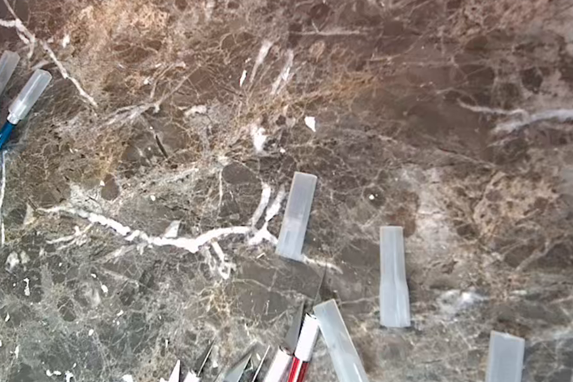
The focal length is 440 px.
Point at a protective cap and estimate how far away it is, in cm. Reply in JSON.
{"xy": [37, 83], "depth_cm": 32.9}
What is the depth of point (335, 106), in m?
0.223
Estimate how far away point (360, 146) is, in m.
0.215
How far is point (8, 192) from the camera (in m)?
0.349
